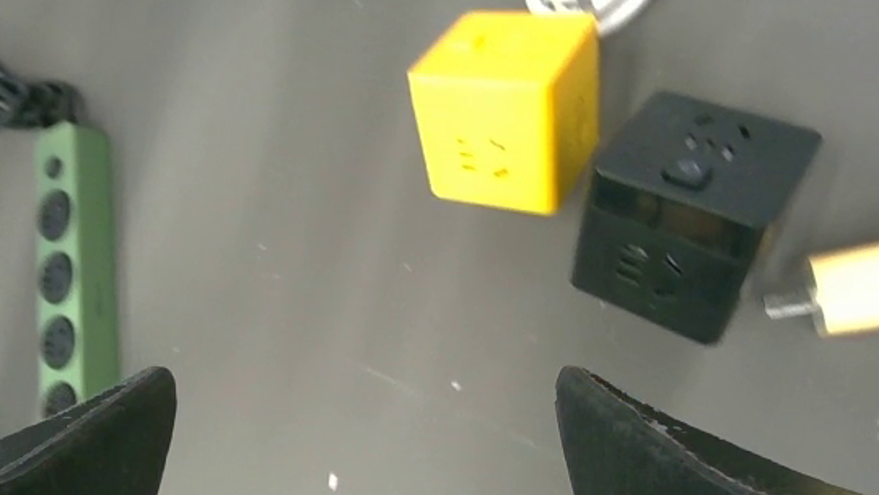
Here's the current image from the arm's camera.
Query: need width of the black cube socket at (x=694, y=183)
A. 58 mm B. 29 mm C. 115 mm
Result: A. 58 mm
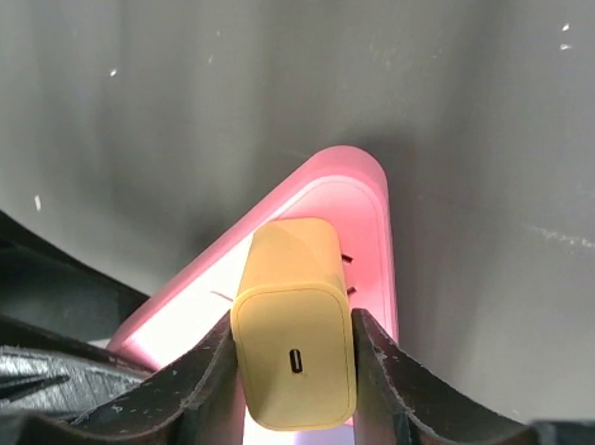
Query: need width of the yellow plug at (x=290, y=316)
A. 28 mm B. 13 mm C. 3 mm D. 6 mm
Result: A. 28 mm
